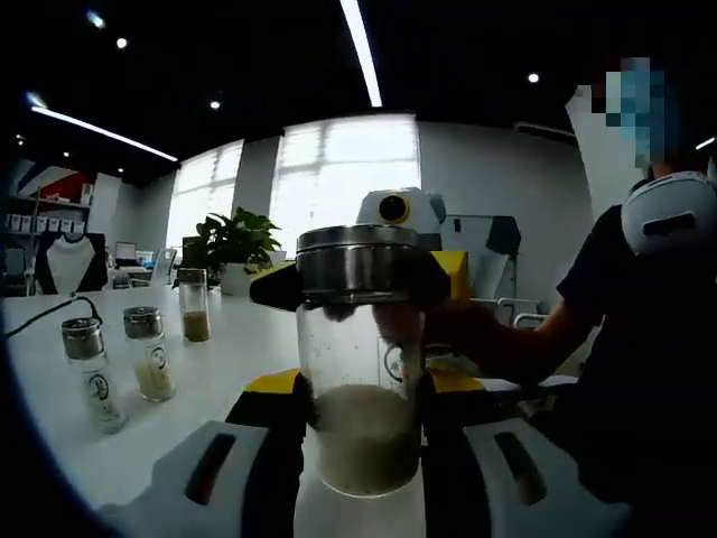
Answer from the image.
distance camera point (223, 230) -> It's roughly 83.0 centimeters from the lens.
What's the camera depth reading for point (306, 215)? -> 251.6 centimeters, roughly.
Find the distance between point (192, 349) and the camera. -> Point (192, 349) sits about 27.5 centimeters away.
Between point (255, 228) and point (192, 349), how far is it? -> It comes to 71.2 centimeters.
